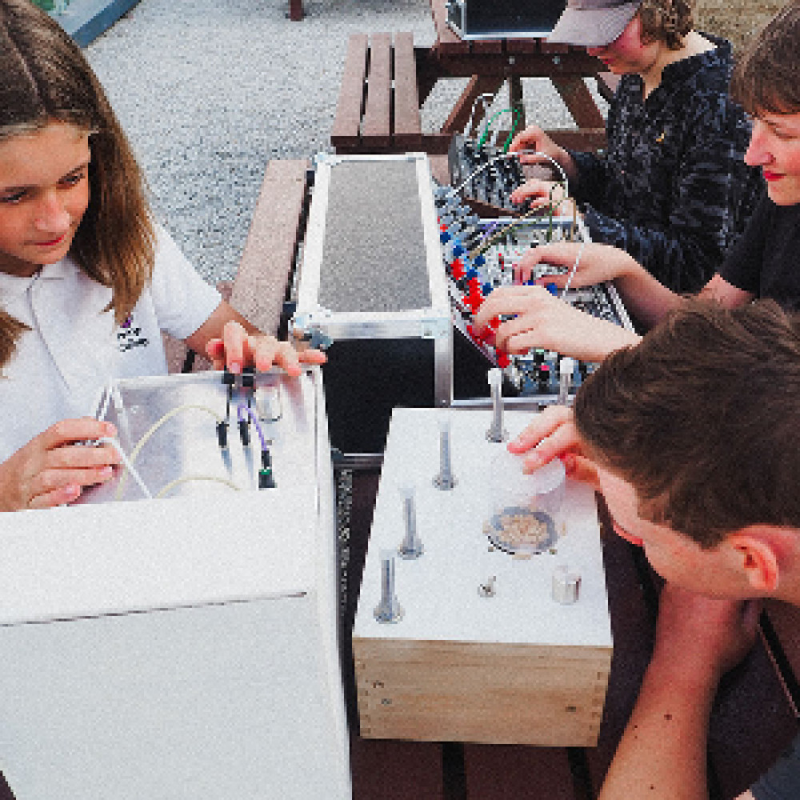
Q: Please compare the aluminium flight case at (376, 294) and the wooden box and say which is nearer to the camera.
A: the wooden box
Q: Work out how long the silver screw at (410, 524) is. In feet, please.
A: ~0.2 feet
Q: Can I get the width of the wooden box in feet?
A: ~0.8 feet
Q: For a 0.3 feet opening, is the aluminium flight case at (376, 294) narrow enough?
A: no
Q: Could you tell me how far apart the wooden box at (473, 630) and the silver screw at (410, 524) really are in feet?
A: ~0.4 feet
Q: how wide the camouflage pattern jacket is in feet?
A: ~1.3 feet
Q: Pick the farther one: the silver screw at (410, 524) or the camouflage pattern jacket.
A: the camouflage pattern jacket
